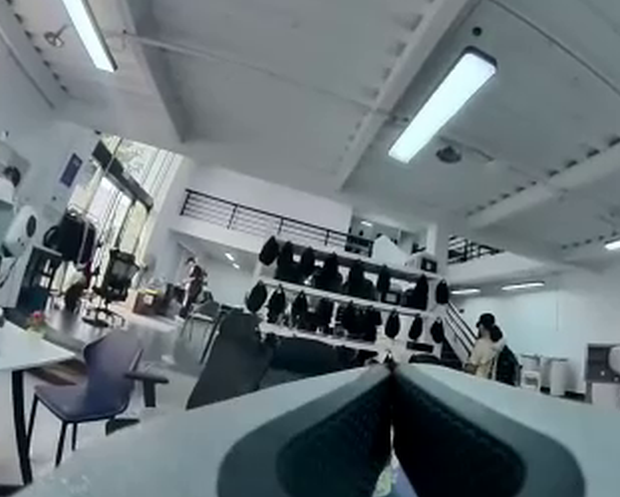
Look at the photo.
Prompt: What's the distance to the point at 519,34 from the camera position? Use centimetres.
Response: It's about 121.3cm away.

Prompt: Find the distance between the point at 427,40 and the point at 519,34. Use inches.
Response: Roughly 23.1in in a straight line.

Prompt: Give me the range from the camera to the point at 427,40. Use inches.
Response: It's about 53.2in away.

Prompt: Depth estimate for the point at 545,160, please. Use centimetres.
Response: About 218.0cm from the camera.

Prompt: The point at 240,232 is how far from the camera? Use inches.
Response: Approximately 228.1in.

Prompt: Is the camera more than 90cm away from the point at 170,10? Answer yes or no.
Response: Yes

